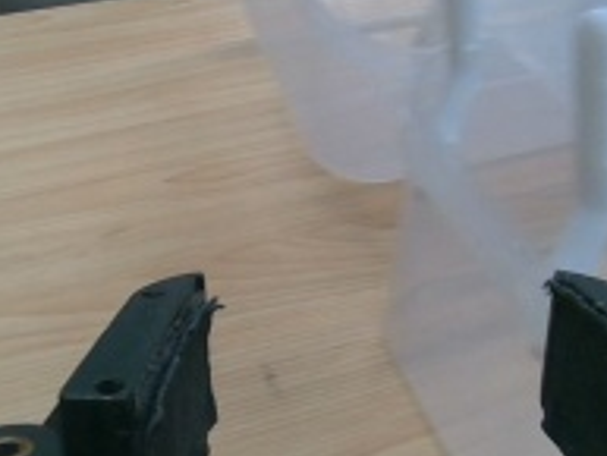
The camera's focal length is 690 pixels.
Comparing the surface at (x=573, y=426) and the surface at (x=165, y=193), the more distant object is the surface at (x=165, y=193).
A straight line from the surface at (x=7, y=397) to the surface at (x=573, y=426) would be 207 mm long.
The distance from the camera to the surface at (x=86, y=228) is 299 mm.
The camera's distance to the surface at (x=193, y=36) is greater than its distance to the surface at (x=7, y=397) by 180 mm.
